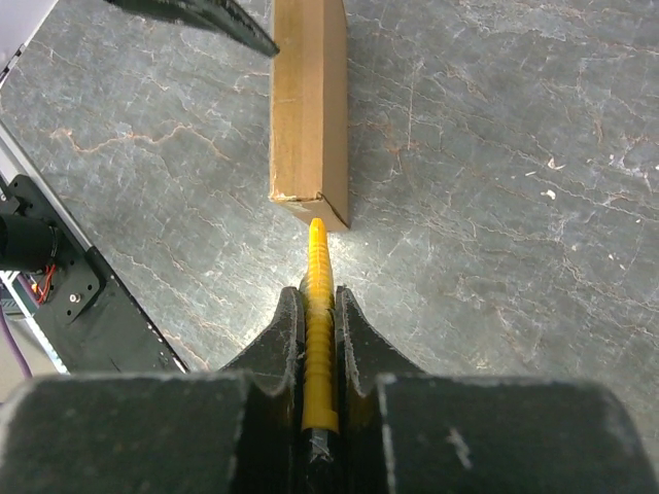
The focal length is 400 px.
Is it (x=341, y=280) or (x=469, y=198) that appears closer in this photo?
(x=469, y=198)

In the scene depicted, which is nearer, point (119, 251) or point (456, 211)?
point (456, 211)

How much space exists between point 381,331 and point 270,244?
13.5 centimetres

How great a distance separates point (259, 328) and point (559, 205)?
0.927 feet

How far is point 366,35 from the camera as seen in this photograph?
382mm

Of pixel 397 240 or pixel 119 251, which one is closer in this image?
pixel 397 240

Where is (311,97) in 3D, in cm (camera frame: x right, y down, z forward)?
(-1.0, -9.3, 24.9)

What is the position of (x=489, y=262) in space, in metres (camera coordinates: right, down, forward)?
(0.134, 0.013, 0.331)

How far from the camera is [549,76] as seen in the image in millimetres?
329

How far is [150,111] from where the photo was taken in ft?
1.486

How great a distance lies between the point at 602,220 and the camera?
309 millimetres

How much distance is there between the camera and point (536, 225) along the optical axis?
0.323m

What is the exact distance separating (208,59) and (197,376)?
46.8 cm

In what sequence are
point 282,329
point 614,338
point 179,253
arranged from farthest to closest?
point 179,253 → point 614,338 → point 282,329

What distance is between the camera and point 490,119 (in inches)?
13.41

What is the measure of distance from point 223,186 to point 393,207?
17.7 cm

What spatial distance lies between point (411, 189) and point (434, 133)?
0.054m

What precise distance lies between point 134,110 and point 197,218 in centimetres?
15.9

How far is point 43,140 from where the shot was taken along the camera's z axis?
0.501m

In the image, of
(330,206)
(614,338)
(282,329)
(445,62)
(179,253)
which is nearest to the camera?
(282,329)

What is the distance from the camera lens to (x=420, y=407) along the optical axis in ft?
0.120

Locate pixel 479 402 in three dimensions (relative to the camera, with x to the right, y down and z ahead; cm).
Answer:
(1.4, 1.4, 3.7)

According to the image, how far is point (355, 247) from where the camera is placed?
0.366m
